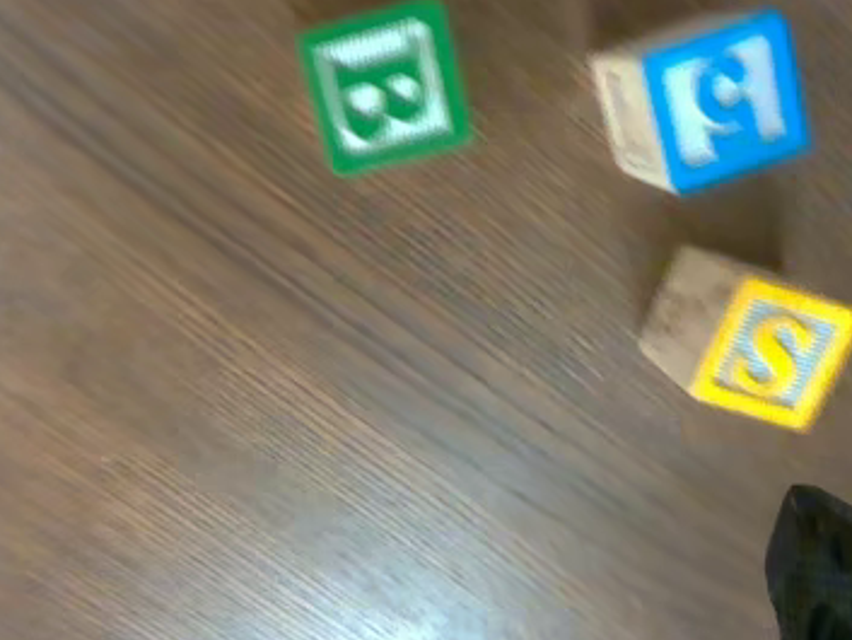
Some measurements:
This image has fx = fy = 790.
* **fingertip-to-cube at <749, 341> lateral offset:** 95 mm right
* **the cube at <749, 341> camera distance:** 176 mm
